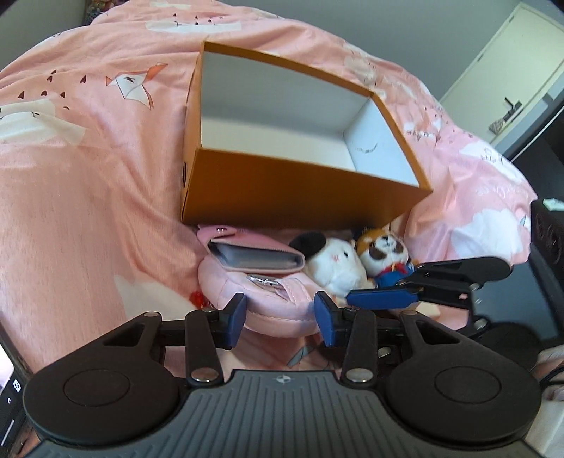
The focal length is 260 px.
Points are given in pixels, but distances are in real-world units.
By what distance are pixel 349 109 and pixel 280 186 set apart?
27.8 centimetres

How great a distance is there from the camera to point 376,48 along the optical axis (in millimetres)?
1681

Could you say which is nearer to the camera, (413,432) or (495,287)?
(413,432)

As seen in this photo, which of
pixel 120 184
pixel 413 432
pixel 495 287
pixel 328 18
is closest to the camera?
pixel 413 432

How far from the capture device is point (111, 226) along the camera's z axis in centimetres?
18.3

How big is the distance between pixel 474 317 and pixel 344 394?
12.8 centimetres

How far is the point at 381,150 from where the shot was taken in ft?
1.27

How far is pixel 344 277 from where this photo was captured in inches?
8.98

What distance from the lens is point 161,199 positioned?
10.09 inches

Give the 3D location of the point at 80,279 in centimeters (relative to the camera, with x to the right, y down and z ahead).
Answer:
(-10.4, 2.3, 10.4)

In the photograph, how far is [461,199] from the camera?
1.309ft

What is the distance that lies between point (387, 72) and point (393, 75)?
0.08 metres

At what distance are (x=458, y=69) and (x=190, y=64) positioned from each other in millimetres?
2652

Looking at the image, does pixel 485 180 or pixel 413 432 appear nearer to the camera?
pixel 413 432

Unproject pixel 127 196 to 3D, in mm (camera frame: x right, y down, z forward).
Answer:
(-155, -38, 227)

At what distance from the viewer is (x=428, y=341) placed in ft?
0.26

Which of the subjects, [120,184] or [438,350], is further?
[120,184]

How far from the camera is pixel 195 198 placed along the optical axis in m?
0.23

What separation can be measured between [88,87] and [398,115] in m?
0.81

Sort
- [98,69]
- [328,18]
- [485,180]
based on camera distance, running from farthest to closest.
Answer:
[328,18]
[485,180]
[98,69]

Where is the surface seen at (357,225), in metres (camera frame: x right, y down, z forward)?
(0.101, -0.013, 0.350)

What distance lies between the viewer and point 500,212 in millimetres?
327

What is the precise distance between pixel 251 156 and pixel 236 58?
20.8 centimetres
